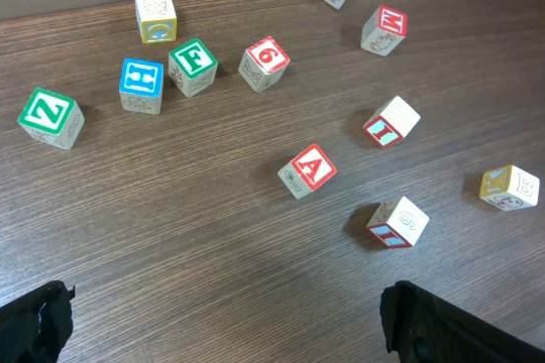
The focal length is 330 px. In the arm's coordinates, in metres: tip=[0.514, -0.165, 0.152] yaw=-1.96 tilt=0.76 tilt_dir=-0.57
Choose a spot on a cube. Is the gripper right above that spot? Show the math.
Cube: at (307, 168)
Where the gripper would land: (194, 286)
Gap right in the picture ≈ 0.081 m
Gap up in the picture ≈ 0.089 m
Picture right, in the arm's axes = (cos(yaw), sin(yaw)) = (cos(-1.96), sin(-1.96)) = (-0.379, -0.925)
Picture up, in the arm's axes = (-sin(yaw), cos(yaw)) = (0.925, -0.379)
Move = gap right × picture right + gap up × picture up = 0.081 × (-0.379, -0.925) + 0.089 × (0.925, -0.379) = (0.052, -0.109) m
Target = tip + move = (0.514, -0.165) + (0.052, -0.109) = (0.566, -0.274) m
Distance to move = √(0.052² + (-0.109)²) = 0.121 m
Lined up (within 0.02 m)? 0.121 ≥ 0.02, so no
